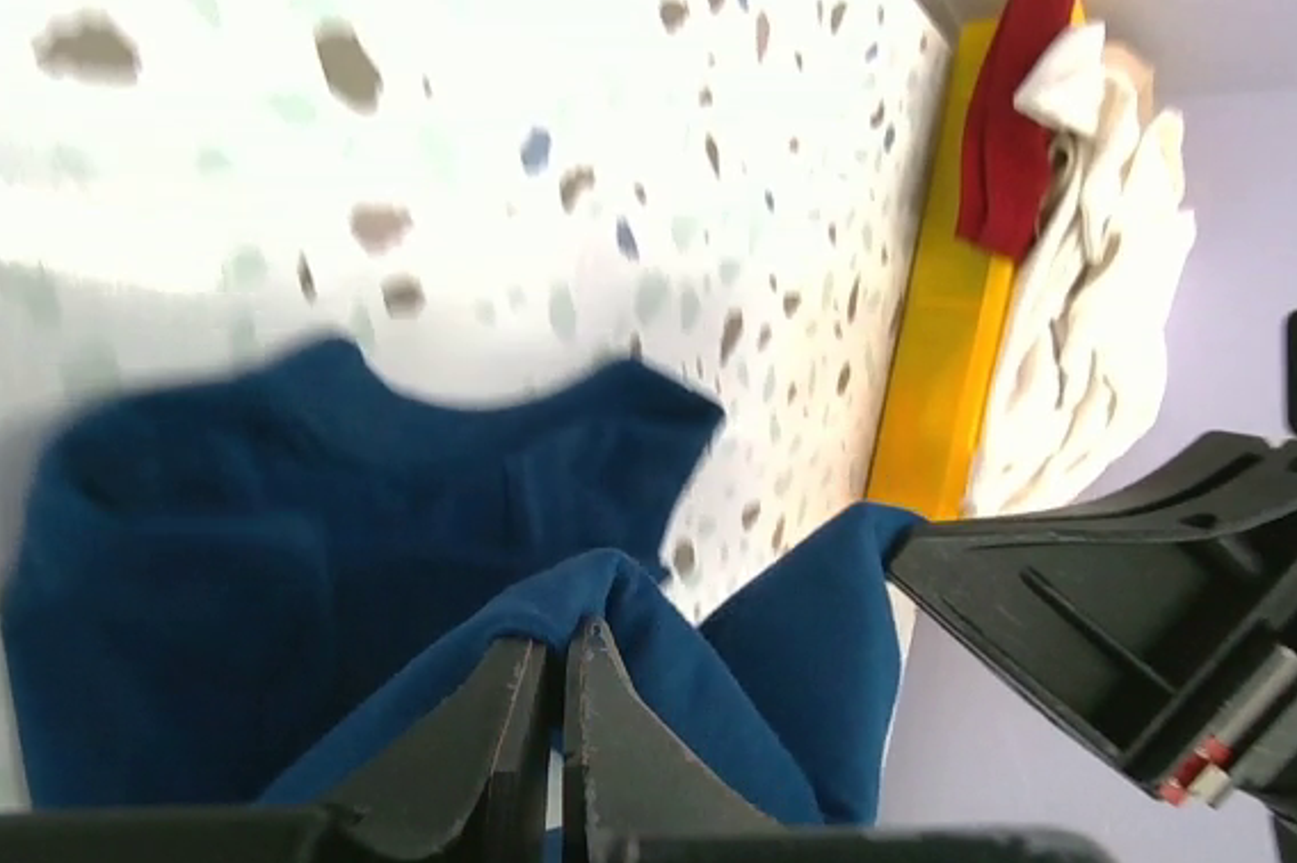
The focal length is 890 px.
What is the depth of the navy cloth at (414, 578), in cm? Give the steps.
Actual span: about 19.4 cm
Edge pixels: (17, 570), (885, 589)
Apparent span = sqrt((885 - 17)^2 + (589 - 570)^2) = 868 px
Depth = focal length * actual span / apparent span = 890 * 19.4 / 868 = 19.9 cm
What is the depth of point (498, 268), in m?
0.272
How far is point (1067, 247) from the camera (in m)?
0.519
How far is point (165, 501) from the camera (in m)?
0.200
